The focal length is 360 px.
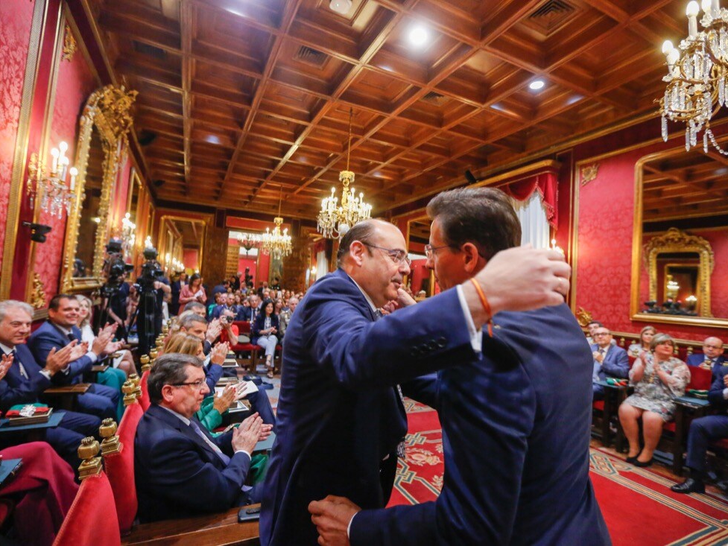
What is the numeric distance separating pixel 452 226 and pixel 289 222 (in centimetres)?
1243

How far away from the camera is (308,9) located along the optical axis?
3.73 m

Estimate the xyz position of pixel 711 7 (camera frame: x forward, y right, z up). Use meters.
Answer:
(2.25, 2.15, 1.65)

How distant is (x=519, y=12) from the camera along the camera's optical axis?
3.38 m

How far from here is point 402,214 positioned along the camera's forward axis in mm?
9917

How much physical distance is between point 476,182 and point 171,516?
7.06m

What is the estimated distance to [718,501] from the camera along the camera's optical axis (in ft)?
9.60

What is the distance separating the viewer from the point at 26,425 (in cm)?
199

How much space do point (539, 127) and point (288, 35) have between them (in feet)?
13.8

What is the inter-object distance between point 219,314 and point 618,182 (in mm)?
6804

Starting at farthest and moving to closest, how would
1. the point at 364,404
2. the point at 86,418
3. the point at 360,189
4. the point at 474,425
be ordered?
1. the point at 360,189
2. the point at 86,418
3. the point at 364,404
4. the point at 474,425

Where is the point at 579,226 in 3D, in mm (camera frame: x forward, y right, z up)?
(5552, 3300, 708)

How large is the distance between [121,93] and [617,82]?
20.8 ft

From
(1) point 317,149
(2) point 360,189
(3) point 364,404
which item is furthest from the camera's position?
(2) point 360,189

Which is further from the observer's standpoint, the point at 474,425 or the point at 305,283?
the point at 305,283

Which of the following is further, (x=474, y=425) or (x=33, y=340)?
(x=33, y=340)

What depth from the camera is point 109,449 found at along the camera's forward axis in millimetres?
1171

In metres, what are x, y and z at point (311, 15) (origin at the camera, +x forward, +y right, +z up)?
(3.81, -0.56, 2.73)

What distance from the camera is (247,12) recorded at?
12.0 ft

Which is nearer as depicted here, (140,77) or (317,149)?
(140,77)

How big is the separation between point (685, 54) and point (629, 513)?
11.0 ft

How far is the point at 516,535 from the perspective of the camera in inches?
28.1

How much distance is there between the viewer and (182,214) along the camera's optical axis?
1151 centimetres
